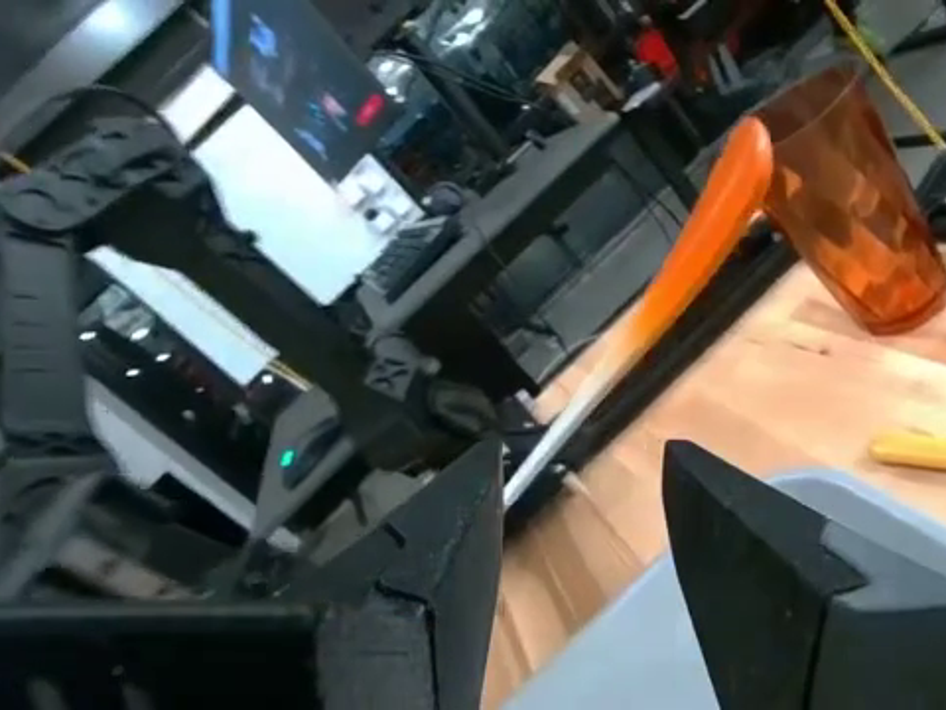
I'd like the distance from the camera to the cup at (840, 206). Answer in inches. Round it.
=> 15 inches, roughly.
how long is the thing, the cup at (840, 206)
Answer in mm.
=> around 171 millimeters
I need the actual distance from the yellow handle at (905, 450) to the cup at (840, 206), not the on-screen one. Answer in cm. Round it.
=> roughly 14 centimeters
